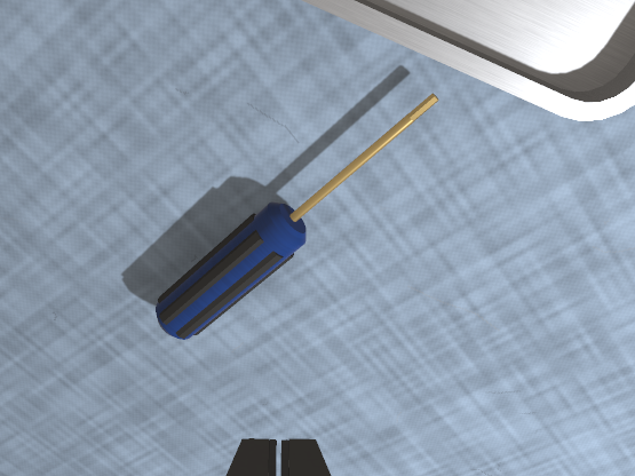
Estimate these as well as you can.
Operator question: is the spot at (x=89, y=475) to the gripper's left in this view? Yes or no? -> yes
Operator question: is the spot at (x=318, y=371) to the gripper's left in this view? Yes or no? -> no
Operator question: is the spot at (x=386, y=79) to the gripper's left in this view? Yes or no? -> no
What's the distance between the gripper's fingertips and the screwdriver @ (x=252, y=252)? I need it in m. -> 0.120 m
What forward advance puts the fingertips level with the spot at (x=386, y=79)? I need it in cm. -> 12.5 cm
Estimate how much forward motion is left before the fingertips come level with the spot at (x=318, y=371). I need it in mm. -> 150 mm
